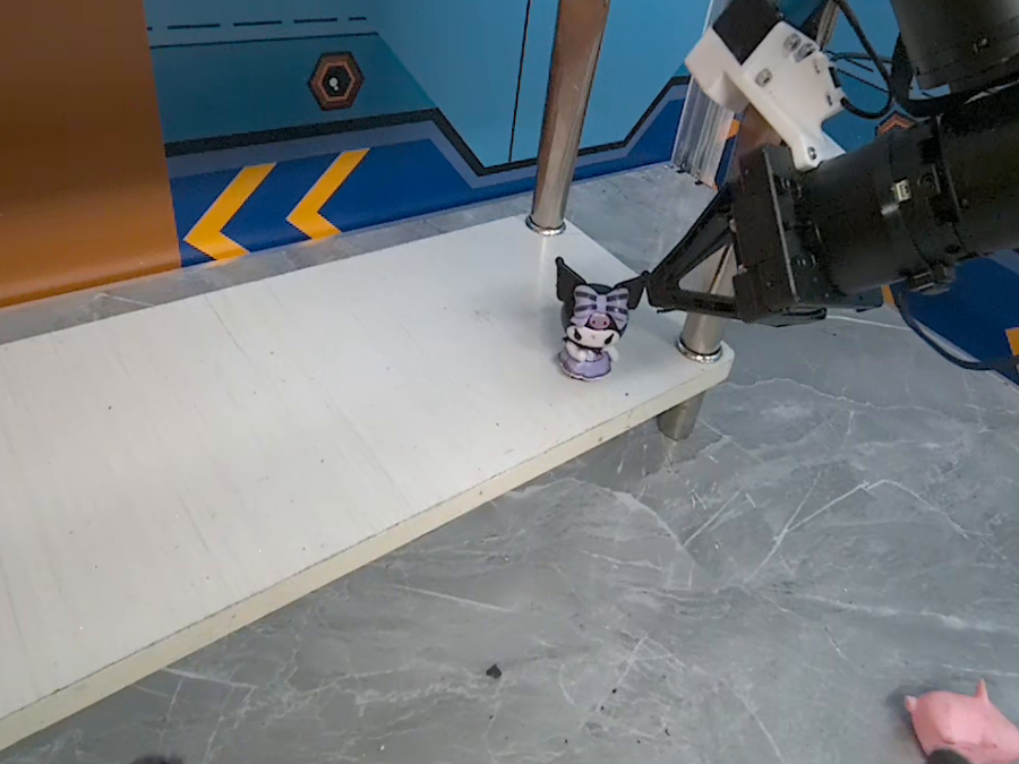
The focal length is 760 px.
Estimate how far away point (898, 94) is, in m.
0.31
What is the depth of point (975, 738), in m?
0.36
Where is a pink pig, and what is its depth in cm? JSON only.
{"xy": [956, 722], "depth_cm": 36.2}
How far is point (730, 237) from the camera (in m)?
0.37
